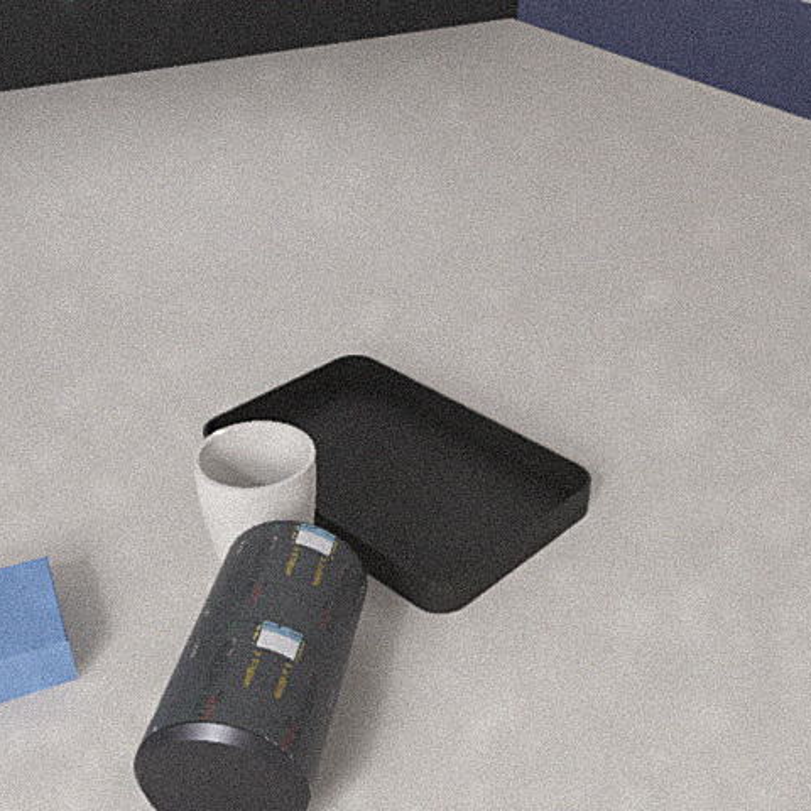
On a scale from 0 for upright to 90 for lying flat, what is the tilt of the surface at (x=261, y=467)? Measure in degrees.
5 deg
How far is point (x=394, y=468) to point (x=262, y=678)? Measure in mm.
229mm
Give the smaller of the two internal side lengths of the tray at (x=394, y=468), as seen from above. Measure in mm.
124mm
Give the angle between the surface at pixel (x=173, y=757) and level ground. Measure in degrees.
90 deg
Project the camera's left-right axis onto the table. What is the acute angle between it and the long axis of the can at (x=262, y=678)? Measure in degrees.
81 deg
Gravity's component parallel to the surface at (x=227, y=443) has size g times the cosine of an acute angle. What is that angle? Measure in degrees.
2 deg
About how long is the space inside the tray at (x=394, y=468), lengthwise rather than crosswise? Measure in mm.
195mm
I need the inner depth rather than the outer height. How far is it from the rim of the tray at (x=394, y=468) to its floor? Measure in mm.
18mm
